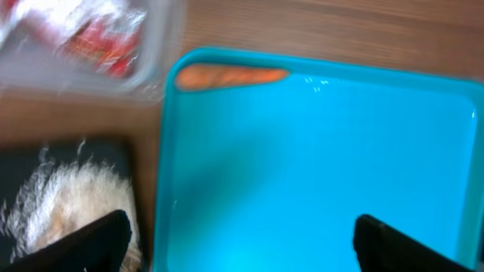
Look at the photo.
<question>As pictured, are the gripper fingers to the right or the left of the carrot?</question>
<answer>right</answer>
<question>In the picture, is the carrot further left or further right than the glossy teal tray @ (340, 143)?</question>
<answer>left</answer>
<question>Is the carrot down or up from the glossy teal tray @ (340, 143) as it appears in the image?</question>
<answer>up</answer>
